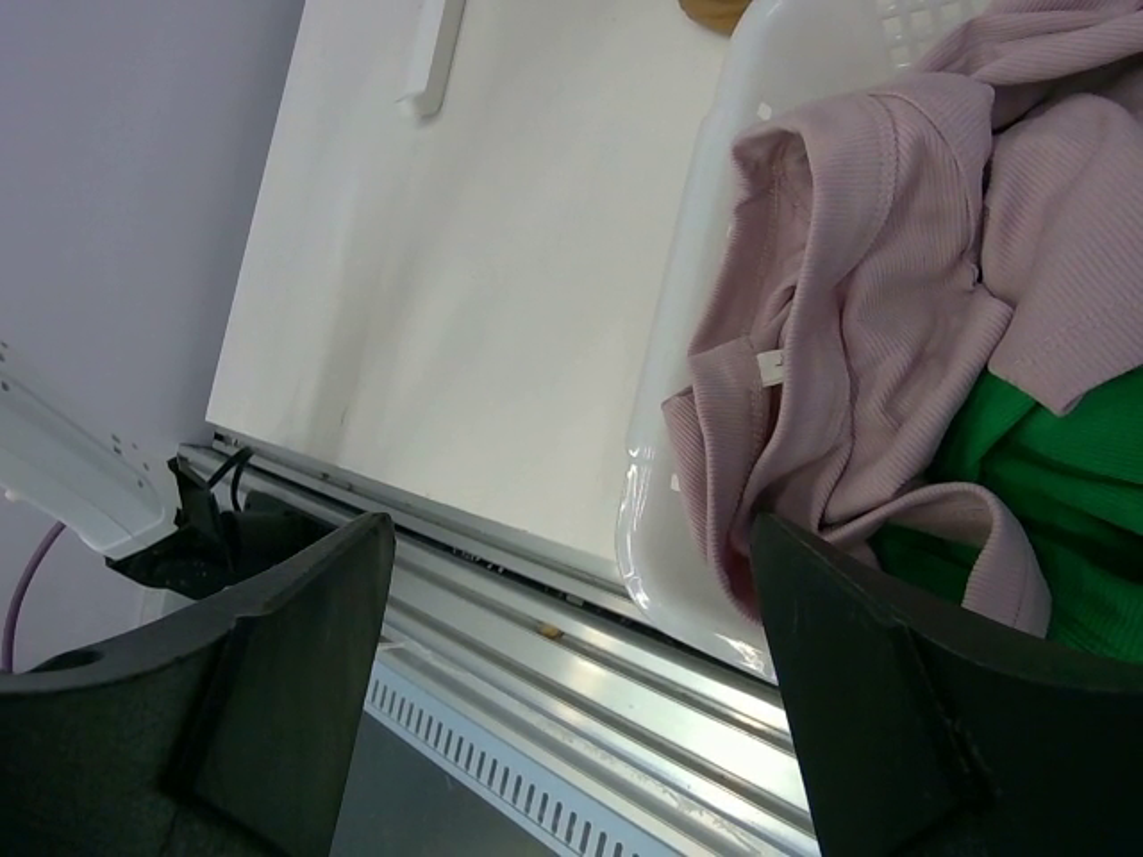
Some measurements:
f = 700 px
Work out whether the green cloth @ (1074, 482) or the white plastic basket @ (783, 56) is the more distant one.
the white plastic basket
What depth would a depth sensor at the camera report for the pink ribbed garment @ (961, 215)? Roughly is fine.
21 cm
